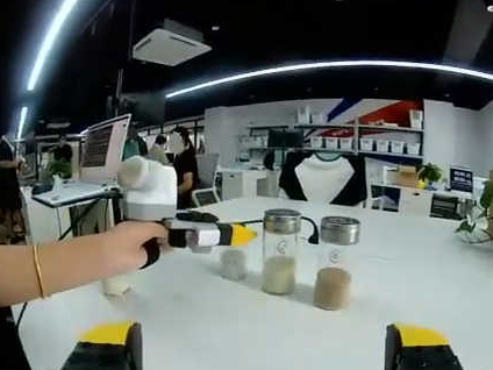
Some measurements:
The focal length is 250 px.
A gripper closing on the tall jar at (x=280, y=222) needs an opening of about 4.8 centimetres.
The estimated depth of the silver metal lid at (x=340, y=229) from the camera is 29.1 centimetres.
As the crow flies, the tall jar at (x=280, y=222) to the silver metal lid at (x=340, y=229) is 8.2 centimetres.
